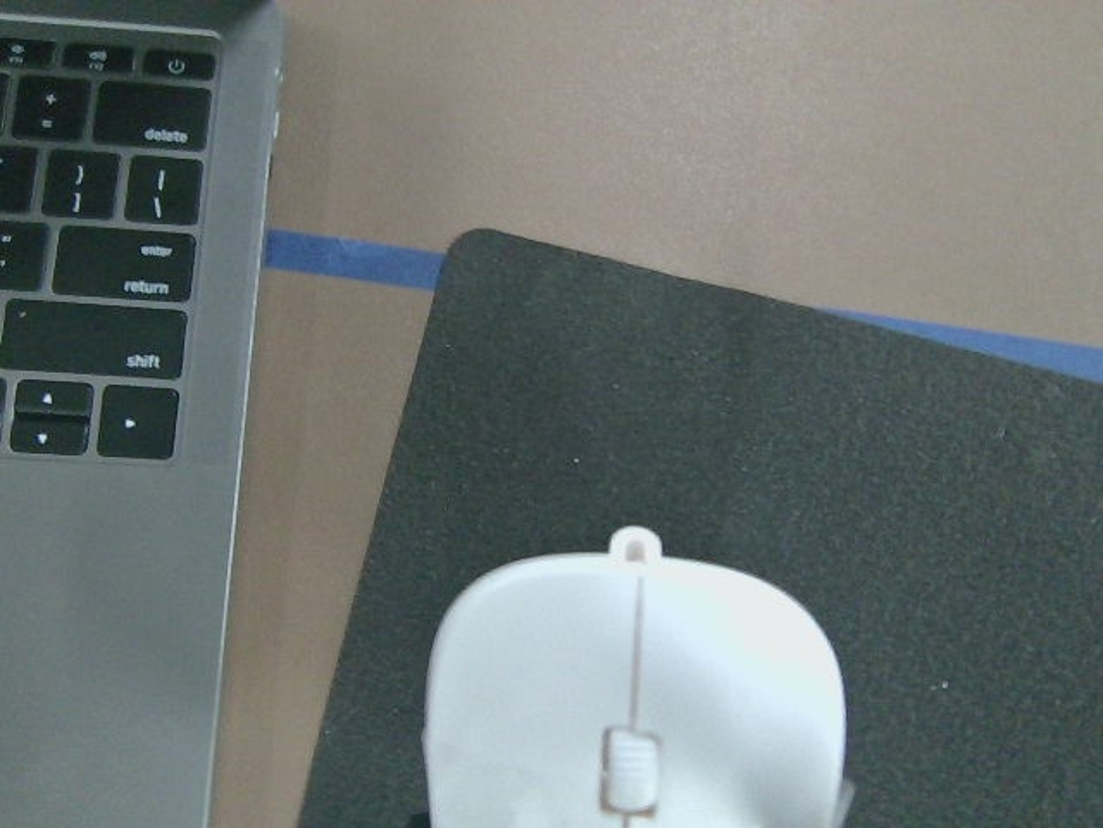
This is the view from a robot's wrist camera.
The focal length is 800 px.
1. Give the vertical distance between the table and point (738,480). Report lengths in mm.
0
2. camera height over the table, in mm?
201
